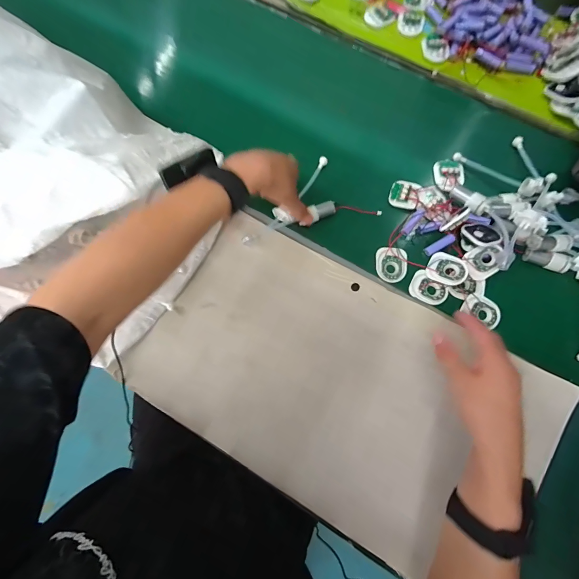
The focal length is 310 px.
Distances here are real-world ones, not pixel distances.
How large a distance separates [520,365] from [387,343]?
20.1 centimetres

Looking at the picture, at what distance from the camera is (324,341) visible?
511 millimetres

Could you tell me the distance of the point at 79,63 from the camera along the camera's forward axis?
45.3cm

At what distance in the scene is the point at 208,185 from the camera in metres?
0.321

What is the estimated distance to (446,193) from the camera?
0.533 metres

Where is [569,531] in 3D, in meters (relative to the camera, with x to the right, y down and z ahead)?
(0.370, 0.320, 0.413)

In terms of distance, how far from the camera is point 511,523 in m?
0.291

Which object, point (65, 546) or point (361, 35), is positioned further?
point (361, 35)

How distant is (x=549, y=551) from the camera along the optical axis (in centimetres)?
41.2

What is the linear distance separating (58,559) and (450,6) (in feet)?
3.222

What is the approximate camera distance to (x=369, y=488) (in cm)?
45.2

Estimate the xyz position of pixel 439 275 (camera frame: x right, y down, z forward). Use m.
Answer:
(0.237, -0.023, 0.496)

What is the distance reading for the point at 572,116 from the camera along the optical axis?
1.828 ft

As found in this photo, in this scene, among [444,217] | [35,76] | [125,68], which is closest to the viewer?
[35,76]

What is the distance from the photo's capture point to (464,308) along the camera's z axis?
19.30 inches

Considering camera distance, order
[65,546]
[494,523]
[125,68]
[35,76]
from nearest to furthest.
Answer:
[65,546] < [494,523] < [35,76] < [125,68]

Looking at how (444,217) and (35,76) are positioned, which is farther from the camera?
(444,217)

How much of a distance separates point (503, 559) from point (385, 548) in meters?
0.171

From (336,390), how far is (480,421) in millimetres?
222

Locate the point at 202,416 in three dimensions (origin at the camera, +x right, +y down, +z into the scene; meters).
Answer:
(-0.129, 0.189, 0.465)

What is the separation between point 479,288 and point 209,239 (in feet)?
1.441

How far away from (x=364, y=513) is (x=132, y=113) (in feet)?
2.271

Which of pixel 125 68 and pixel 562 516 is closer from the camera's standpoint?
pixel 562 516
